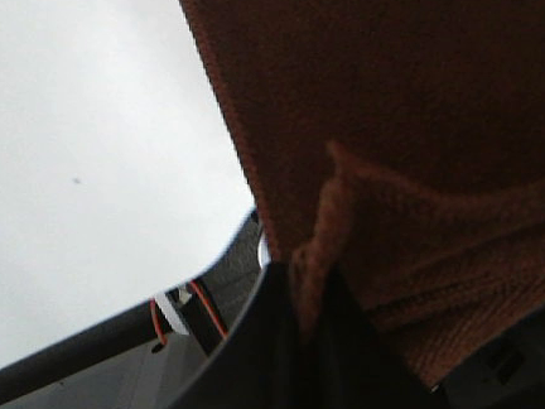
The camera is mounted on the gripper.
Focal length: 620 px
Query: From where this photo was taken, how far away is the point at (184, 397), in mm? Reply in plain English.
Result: 77 millimetres, roughly.
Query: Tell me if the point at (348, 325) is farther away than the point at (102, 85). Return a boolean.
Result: false
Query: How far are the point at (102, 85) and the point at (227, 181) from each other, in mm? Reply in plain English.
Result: The distance is about 73 millimetres.
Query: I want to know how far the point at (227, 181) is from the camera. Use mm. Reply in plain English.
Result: The depth is 301 millimetres.
